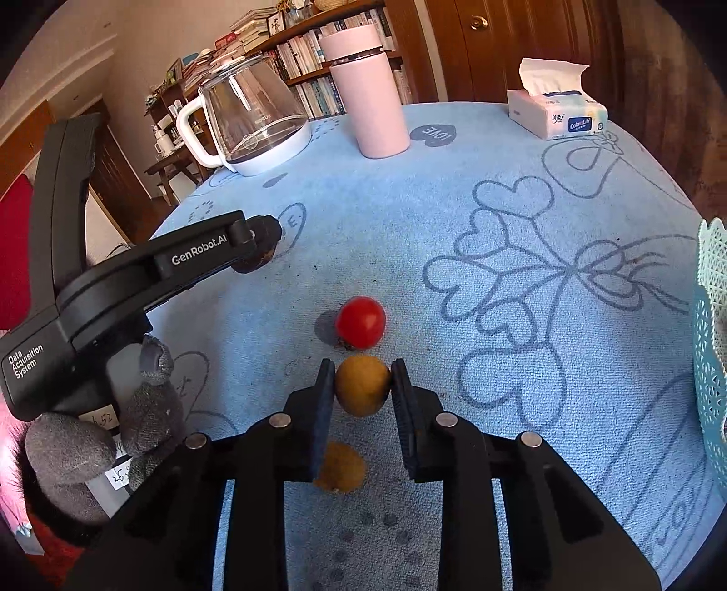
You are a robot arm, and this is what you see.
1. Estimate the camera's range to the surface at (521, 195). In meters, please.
0.195 m
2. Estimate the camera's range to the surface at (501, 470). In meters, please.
0.062 m
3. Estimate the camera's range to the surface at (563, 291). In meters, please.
0.139 m
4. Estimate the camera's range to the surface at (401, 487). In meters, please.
0.108 m
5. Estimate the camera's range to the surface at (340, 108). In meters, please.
1.107 m
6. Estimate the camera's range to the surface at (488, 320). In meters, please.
0.146 m
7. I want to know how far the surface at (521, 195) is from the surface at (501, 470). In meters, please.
0.212 m
